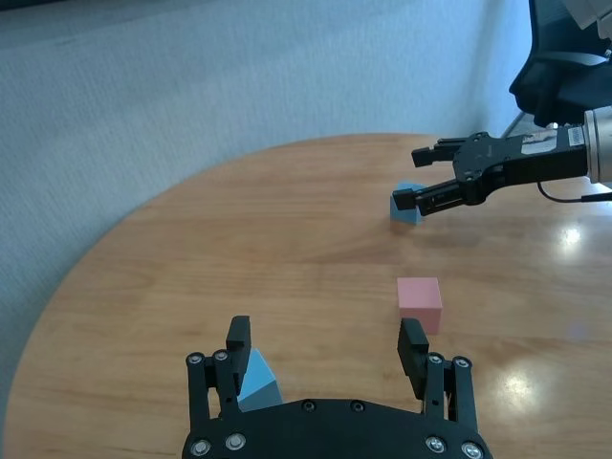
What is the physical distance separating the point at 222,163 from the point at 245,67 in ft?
0.50

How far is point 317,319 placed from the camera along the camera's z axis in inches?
12.16

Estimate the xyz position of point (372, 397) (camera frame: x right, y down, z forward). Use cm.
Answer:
(4.7, 10.9, 24.9)

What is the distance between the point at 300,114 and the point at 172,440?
0.60 metres

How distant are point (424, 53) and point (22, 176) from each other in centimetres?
101.9

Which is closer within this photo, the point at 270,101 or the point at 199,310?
the point at 199,310

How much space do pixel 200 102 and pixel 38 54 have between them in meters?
0.20

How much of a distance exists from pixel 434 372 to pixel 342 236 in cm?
26.4

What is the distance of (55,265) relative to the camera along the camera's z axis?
0.45 m

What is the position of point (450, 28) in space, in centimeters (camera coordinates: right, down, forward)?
(45.7, -62.9, 113.9)

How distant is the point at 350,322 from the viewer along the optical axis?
30.2 cm

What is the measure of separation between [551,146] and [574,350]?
0.16 meters

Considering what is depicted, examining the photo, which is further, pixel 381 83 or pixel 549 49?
pixel 549 49

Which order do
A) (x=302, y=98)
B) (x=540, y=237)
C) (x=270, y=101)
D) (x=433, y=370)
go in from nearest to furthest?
(x=433, y=370), (x=540, y=237), (x=270, y=101), (x=302, y=98)

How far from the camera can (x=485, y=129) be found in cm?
176.9

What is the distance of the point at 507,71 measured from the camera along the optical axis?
177.9 cm

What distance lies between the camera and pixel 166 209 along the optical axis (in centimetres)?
49.0

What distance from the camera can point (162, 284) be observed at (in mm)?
372

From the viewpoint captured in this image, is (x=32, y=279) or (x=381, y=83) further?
(x=381, y=83)

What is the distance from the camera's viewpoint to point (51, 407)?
0.28 meters

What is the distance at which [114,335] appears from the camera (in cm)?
32.6

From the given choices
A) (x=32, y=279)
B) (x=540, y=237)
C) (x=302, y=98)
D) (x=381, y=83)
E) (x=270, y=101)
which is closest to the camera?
(x=540, y=237)

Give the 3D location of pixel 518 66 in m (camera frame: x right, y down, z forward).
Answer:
(1.134, -0.873, 1.942)
